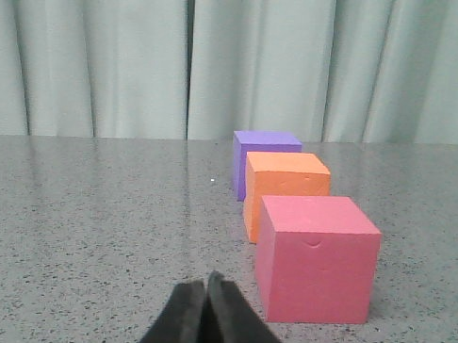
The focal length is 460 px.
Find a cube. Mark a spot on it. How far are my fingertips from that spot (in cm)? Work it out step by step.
Where the fingertips would meet: pixel (202, 339), depth ≈ 11.6 cm
Cube: pixel (318, 249), depth ≈ 26.1 cm
Forward = object depth - fingertip depth = 26.1 - 11.6 = 14.5 cm
Right of the fingertips ≈ 6.4 cm
Down from the fingertips ≈ -0.9 cm
Total distance = √(forward² + right² + down²) = √(14.5² + 6.4² + (-0.9)²) = 15.9 cm
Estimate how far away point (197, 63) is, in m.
0.67
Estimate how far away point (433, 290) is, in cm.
32.1
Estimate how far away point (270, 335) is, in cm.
8.5
